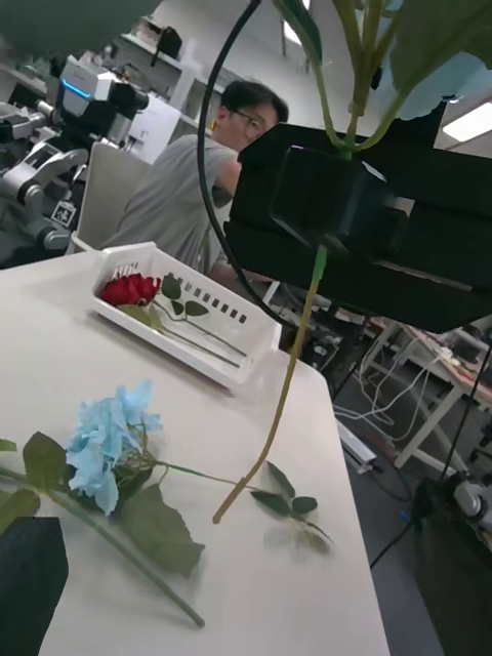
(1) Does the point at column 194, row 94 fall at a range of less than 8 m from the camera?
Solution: Yes
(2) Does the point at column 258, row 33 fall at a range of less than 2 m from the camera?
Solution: No
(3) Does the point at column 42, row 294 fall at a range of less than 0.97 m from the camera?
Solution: Yes
